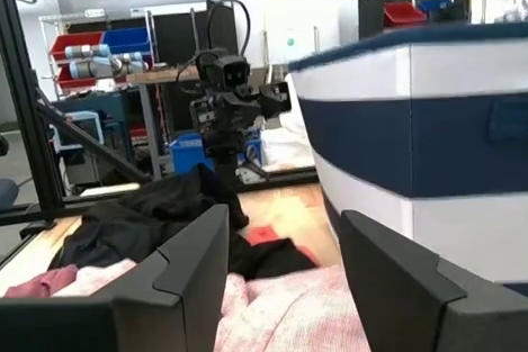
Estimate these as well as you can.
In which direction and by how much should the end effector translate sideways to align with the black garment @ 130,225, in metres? The left/right displacement of the black garment @ 130,225 relative to the tool tip is 0.160 metres to the left.
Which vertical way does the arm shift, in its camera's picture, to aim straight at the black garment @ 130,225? To aim directly at the black garment @ 130,225, the end effector must shift, in its own camera frame, down.
